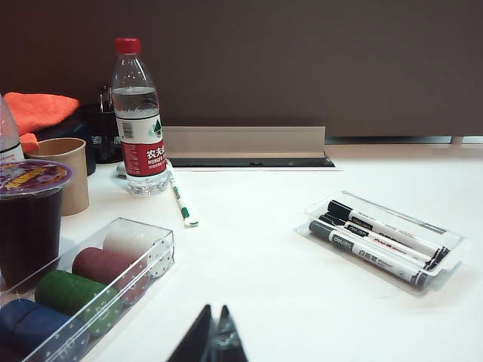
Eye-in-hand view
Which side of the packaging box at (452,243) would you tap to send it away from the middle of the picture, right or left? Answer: Left
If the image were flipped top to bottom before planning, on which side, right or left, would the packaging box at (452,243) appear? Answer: Right
